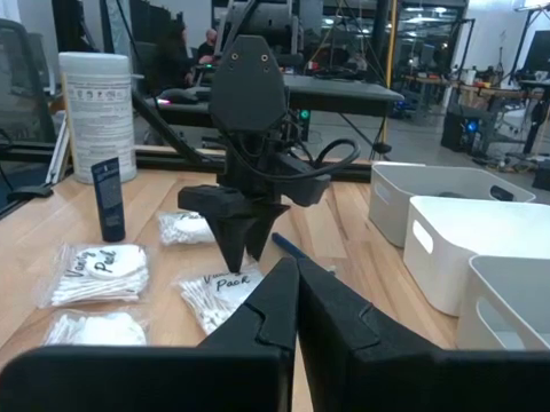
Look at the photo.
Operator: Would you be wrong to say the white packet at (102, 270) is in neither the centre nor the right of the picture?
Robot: No.
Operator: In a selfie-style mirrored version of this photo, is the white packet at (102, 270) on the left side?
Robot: No.
